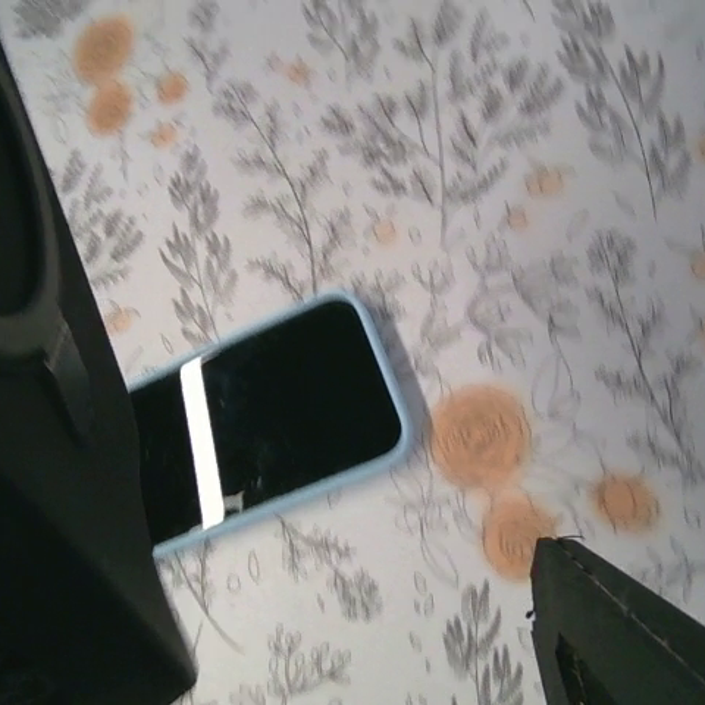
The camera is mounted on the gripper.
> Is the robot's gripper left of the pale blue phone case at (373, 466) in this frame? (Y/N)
Y
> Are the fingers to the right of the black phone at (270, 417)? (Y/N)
Y
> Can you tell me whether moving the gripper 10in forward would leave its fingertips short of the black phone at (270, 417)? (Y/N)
N
